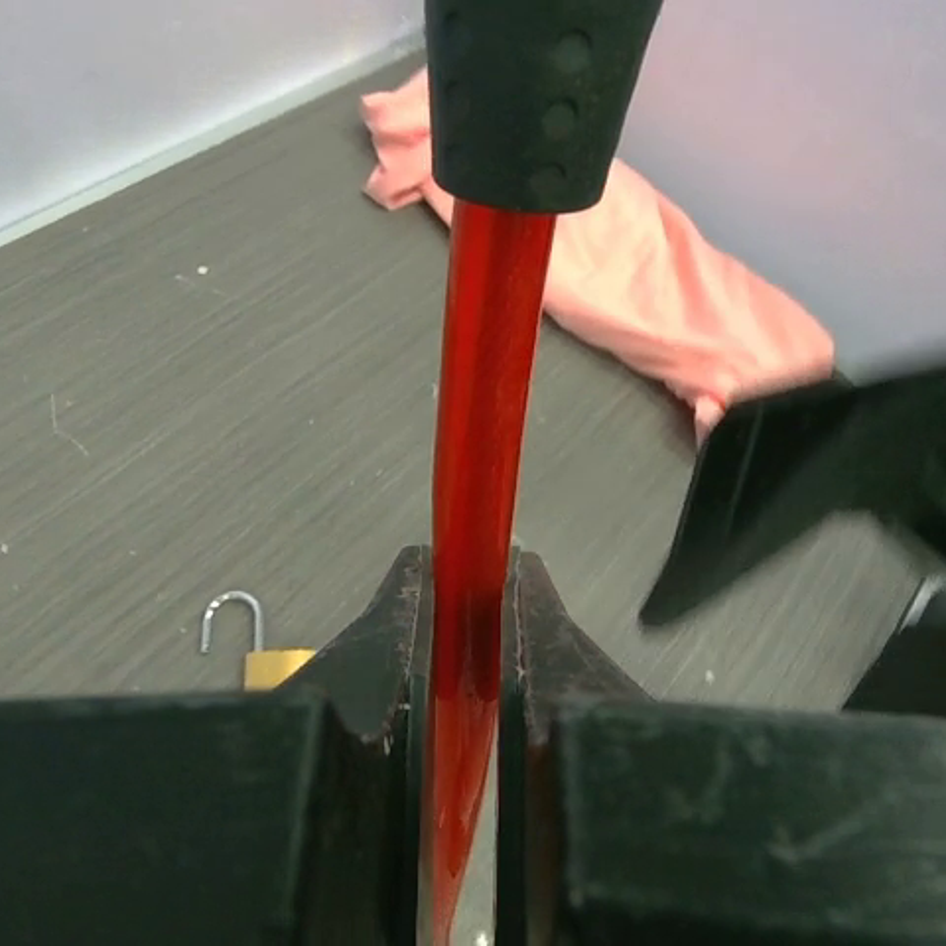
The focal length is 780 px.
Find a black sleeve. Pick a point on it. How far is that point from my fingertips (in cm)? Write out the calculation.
Where the fingertips would meet: at (462, 564), depth ≈ 14.9 cm
Black sleeve: at (535, 97), depth ≈ 7.4 cm
Forward = object depth - fingertip depth = 7.4 - 14.9 = -7.5 cm
Right of the fingertips ≈ 0.8 cm
Down from the fingertips ≈ -5.4 cm
Distance = √(forward² + right² + down²) = √((-7.5)² + 0.8² + (-5.4)²) = 9.3 cm
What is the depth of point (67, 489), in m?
0.510
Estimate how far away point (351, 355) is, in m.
0.613
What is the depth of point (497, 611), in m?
0.122
